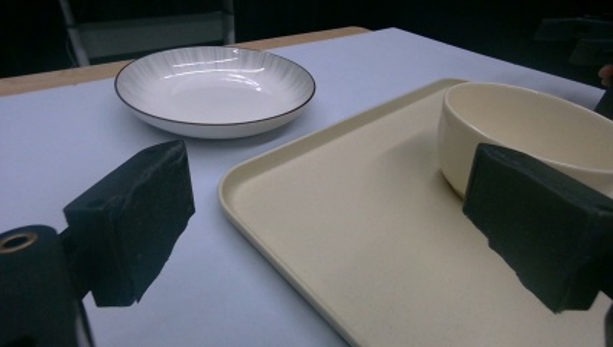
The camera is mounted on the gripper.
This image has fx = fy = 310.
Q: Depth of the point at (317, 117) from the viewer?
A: about 32.0 centimeters
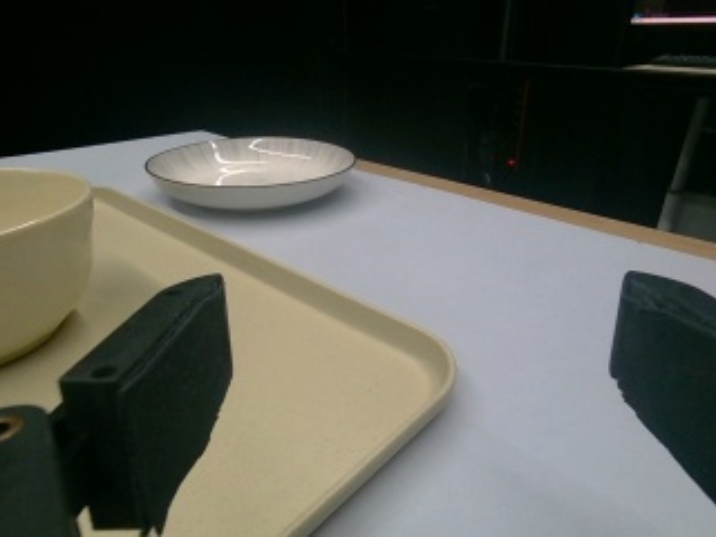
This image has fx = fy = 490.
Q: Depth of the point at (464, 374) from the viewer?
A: about 21.2 centimeters
